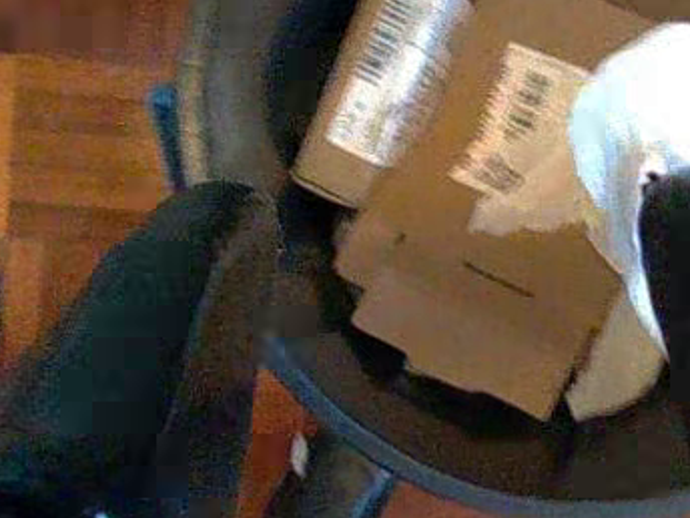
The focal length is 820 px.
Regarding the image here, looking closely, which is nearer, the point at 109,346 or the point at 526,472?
the point at 109,346

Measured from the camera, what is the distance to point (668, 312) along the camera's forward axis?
94mm

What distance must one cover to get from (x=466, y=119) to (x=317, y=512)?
0.957 ft

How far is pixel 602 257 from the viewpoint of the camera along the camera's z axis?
357 mm

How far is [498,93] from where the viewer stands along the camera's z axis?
0.369 meters

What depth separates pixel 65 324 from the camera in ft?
0.233

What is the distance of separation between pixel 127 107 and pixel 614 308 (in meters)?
0.388

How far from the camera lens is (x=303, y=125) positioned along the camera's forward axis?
0.394m

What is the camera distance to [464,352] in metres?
0.359

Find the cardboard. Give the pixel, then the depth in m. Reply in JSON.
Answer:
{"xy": [498, 171], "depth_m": 0.369}

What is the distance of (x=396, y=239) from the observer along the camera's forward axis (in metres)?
0.378

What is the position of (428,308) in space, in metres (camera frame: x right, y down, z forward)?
(0.038, 0.023, 0.369)

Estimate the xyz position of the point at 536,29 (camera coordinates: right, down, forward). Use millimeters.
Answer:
(87, -104, 361)

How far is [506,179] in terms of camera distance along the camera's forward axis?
0.368 meters

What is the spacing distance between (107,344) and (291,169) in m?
0.325

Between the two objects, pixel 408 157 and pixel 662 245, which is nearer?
pixel 662 245

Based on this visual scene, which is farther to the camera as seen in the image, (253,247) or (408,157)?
(408,157)

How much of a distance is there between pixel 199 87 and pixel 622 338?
20.6 centimetres
